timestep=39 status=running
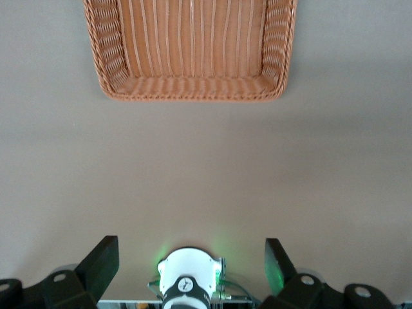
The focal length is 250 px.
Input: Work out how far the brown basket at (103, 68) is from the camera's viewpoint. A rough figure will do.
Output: Depth: 44 cm.
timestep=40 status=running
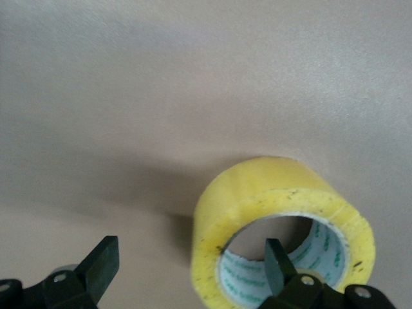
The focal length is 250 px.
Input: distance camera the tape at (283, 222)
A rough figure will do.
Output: The tape at (283, 222) sits about 19 cm away.
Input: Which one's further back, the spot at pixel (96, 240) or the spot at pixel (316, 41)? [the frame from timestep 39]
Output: That would be the spot at pixel (96, 240).
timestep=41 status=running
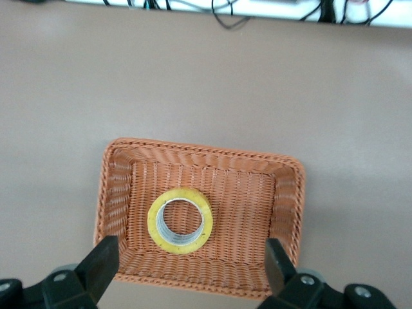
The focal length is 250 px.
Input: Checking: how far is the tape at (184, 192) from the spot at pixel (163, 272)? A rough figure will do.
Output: That's roughly 15 cm.
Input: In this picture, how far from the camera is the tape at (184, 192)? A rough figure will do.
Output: About 43 cm from the camera.
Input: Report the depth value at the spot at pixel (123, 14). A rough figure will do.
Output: Depth: 49 cm.
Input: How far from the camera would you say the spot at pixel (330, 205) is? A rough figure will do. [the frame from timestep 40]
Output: 13 cm.
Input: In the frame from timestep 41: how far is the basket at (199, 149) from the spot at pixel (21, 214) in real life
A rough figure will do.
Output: Around 38 cm, point to point.
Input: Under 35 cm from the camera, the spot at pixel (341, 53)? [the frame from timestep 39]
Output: No
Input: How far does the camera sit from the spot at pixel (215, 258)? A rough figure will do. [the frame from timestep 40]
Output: Around 15 cm.
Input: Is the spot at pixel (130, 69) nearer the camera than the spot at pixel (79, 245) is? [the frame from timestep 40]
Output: Yes
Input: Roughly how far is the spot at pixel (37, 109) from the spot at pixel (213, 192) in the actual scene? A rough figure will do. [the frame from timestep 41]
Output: Best guess: 39 cm.
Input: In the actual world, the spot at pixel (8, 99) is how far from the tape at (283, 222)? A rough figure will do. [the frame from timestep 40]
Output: roughly 21 cm
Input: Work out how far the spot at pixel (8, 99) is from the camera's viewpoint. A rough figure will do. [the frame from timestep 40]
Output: Roughly 16 cm.
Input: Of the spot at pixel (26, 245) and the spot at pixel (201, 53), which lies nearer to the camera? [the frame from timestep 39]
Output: The spot at pixel (201, 53), it seems.
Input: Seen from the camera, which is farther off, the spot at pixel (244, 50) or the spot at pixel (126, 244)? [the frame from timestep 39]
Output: The spot at pixel (126, 244) is more distant.
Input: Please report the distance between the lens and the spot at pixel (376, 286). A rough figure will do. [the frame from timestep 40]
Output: Approximately 21 cm.
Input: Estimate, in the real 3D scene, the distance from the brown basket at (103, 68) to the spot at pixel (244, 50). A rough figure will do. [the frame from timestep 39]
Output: It's about 27 cm.
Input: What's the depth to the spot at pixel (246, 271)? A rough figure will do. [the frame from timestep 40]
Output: Close to 19 cm.
